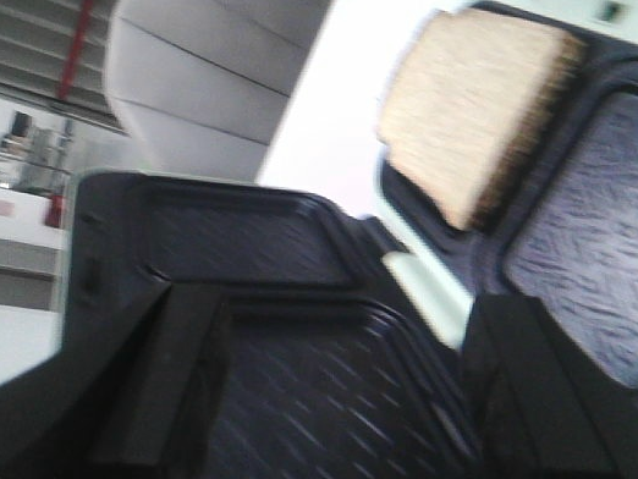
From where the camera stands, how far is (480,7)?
0.360 metres

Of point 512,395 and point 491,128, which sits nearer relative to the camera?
point 512,395

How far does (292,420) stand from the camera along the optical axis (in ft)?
0.748

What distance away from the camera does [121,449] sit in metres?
0.077

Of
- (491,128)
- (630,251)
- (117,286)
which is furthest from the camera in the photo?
(491,128)

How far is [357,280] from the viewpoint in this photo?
1.063 feet

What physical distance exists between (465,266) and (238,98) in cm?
105.9

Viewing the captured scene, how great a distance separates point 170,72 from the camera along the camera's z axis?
1232 mm

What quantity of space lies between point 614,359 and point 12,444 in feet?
0.722

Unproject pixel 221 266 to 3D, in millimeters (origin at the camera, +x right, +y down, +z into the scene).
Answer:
(-49, 14, 305)

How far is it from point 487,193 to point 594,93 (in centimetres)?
7.1

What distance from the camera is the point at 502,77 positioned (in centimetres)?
30.8

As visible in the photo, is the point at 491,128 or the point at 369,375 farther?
the point at 491,128

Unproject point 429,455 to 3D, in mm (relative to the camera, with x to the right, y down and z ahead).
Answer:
(41, 79, 227)

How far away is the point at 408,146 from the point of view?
369 mm

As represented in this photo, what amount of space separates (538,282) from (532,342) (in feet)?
0.628

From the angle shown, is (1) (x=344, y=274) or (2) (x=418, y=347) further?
(1) (x=344, y=274)

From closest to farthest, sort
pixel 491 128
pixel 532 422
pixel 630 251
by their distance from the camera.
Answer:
pixel 532 422 → pixel 630 251 → pixel 491 128

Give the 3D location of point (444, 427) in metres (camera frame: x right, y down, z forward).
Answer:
(0.050, 0.074, 0.243)

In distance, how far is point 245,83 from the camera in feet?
4.243

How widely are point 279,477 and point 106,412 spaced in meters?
0.135

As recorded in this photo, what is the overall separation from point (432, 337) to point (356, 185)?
0.280 meters

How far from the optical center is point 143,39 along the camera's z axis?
3.973 feet
